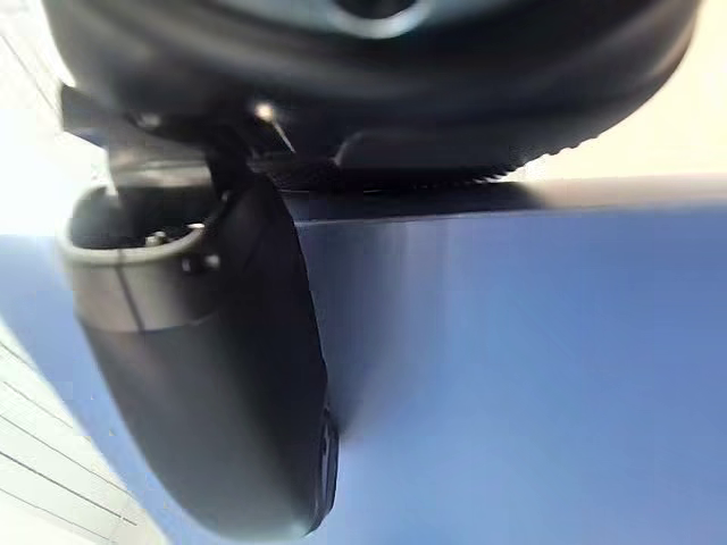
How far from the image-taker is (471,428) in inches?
5.05

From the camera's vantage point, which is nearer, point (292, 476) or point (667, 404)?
point (292, 476)

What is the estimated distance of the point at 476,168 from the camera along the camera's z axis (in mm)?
79

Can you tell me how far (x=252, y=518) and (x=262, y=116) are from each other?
0.071 metres

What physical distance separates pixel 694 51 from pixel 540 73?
0.212 m

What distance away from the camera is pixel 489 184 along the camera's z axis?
0.324 feet

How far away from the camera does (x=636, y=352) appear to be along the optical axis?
10.7cm

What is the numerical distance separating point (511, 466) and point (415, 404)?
0.049 m

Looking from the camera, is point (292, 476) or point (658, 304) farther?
point (658, 304)

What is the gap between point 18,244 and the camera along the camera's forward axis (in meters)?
0.121

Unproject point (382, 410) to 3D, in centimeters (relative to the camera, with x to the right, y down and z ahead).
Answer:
(0.4, 5.0, 12.9)

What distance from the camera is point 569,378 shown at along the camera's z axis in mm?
114

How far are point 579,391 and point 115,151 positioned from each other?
0.138 metres

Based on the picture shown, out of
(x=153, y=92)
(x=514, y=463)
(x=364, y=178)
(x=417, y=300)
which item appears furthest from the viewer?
(x=514, y=463)

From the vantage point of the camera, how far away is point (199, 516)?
0.062 m

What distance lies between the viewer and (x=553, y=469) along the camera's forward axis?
0.134 metres

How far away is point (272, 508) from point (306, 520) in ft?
0.036

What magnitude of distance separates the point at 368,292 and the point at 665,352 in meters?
0.094

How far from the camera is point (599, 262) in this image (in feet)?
0.315

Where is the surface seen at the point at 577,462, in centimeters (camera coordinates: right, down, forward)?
(7.9, 7.1, 13.1)

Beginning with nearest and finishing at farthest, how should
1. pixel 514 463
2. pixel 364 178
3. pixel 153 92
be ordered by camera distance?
pixel 153 92 < pixel 364 178 < pixel 514 463

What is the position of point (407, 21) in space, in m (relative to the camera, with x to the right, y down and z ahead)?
(0.004, -0.030, 0.040)
